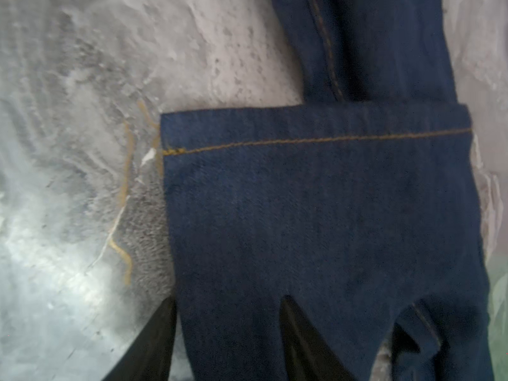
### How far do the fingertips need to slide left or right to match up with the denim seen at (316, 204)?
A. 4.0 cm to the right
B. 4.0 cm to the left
A.

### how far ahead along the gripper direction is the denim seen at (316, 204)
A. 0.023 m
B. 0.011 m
A.

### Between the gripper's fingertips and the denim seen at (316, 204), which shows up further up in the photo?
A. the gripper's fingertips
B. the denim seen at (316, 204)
B.

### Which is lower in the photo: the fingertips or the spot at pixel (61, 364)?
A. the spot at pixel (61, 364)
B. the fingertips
A.

